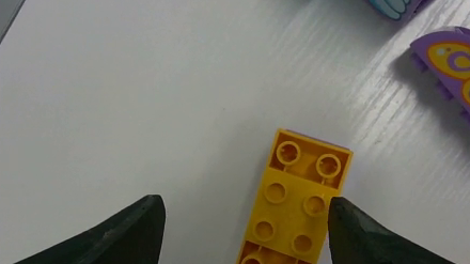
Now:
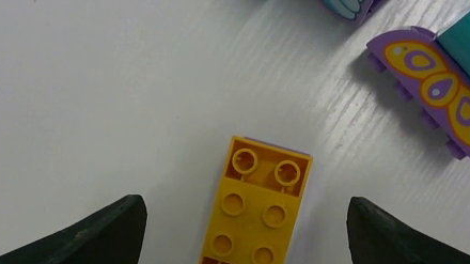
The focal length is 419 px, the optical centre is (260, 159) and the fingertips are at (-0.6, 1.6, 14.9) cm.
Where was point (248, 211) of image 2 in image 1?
[290, 200]
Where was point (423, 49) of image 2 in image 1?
[466, 51]
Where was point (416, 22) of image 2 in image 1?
[460, 23]
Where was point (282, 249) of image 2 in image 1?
[320, 237]
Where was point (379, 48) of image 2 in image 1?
[422, 48]
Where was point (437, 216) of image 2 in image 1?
out of view
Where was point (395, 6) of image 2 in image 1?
[440, 6]
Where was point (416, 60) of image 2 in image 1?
[458, 61]
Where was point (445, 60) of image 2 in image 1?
out of view
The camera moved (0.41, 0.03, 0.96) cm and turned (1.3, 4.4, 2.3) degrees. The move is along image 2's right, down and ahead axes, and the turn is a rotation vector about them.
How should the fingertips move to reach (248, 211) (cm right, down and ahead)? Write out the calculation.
Same point in image 1: (290, 200)
Lens distortion: small, but the shift is too small to rely on once the turn is undone
Depth ≈ 15.6 cm
Right of the camera = (x - centre x) × depth / focal length = (248 - 260) × 15.6 / 419 = -0.4 cm
Down from the camera = (y - centre y) × depth / focal length = (211 - 159) × 15.6 / 419 = 1.9 cm
Offset = (right, down, depth) - fingertips = (-0.4, 1.9, 15.6) - (-0.6, 1.6, 14.9) = (0.2, 0.3, 0.7) cm
Between the fingers? yes
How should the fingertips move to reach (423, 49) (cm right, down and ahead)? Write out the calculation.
Same point in image 1: (466, 51)
Lens distortion: small
Corrected for the turn = (466, 51) rotated by (-1.3, -4.4, -2.3) degrees = (422, 57)
Disparity in y = 57 - 49 = 8 px, too small to triangulate
Depth ≈ 15.4 cm
Right of the camera = (x - centre x) × depth / focal length = (423 - 260) × 15.4 / 419 = 6.0 cm
Down from the camera = (y - centre y) × depth / focal length = (49 - 159) × 15.4 / 419 = -4.0 cm
Offset = (right, down, depth) - fingertips = (6.0, -4.0, 15.4) - (-0.6, 1.6, 14.9) = (6.6, -5.6, 0.5) cm
Between the fingers? no
